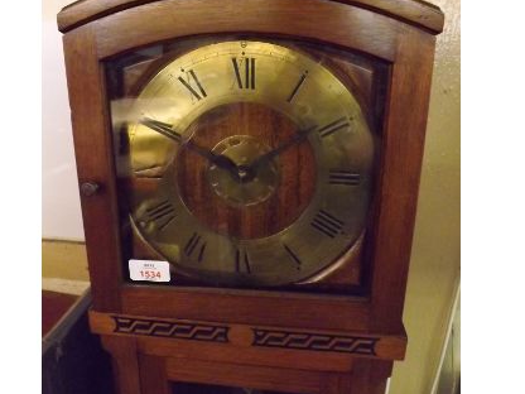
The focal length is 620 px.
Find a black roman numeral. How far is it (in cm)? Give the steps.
Position in the image: (162, 129)
Endpoints: (141, 119), (181, 138)
Span in the image = √((181 − 141)² + (138 − 119)²) = 44 px
Real span ≈ 4.4 cm
Distance from the camera = focal length × real span / span in the image = 620 × 4.4 / 44 = 62.0 cm
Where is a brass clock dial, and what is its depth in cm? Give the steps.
Position in the image: (247, 164)
Endpoints: (147, 83), (351, 245)
Span in the image = √((351 − 147)² + (245 − 83)²) = 260 px
Real span ≈ 26.4 cm
Distance from the camera = focal length × real span / span in the image = 620 × 26.4 / 260 = 63.0 cm
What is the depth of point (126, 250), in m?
0.669
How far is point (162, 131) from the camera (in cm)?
62.8
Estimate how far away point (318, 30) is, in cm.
56.5
